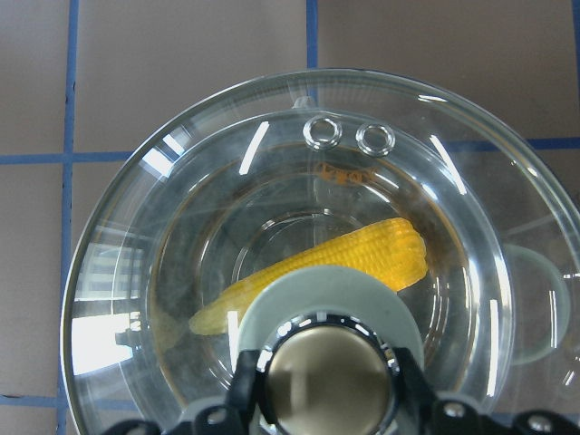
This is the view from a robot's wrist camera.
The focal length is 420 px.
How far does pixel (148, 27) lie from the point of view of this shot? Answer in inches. Measured from the camera, pixel (148, 27) is 16.5 inches away.
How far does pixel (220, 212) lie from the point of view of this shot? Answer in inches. Measured from the camera, pixel (220, 212) is 9.3 inches away.
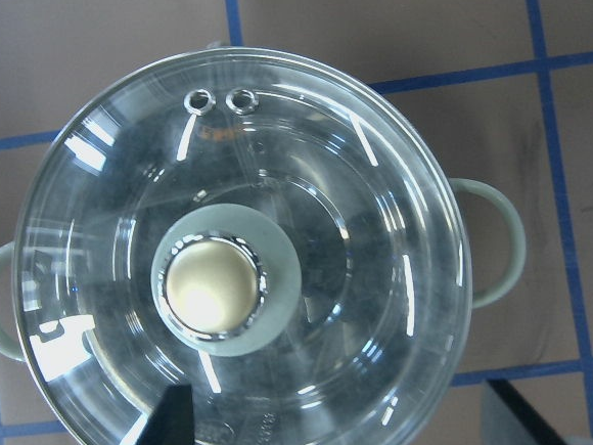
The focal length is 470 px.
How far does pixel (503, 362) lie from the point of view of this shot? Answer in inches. Measured from the camera, pixel (503, 362) is 14.6 inches away.
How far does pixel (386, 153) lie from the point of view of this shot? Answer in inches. Measured from the camera, pixel (386, 153) is 10.3 inches away.
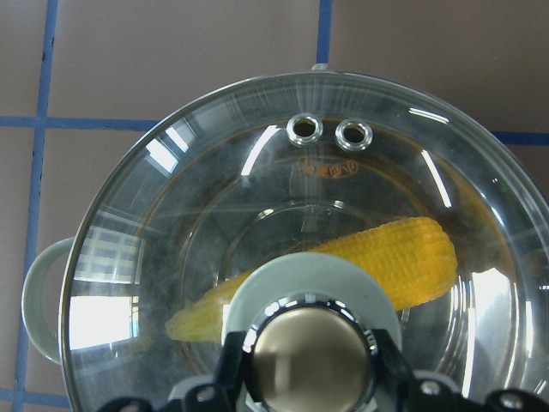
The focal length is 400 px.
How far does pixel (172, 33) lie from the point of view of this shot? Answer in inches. Measured from the camera, pixel (172, 33) is 13.4 inches away.
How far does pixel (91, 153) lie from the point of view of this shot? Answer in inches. Measured from the camera, pixel (91, 153) is 13.5 inches away.
